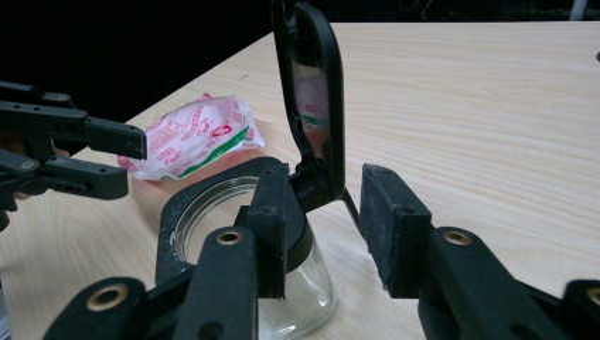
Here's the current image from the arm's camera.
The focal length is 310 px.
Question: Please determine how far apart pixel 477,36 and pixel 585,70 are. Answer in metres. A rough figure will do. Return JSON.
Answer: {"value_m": 0.14}

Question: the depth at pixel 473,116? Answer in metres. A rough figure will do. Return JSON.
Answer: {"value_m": 0.28}

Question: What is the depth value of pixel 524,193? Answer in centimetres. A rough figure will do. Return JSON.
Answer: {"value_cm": 21}

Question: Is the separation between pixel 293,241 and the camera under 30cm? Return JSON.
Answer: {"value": true}

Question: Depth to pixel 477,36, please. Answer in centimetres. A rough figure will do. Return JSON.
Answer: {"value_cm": 40}

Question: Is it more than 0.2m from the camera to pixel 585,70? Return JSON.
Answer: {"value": true}

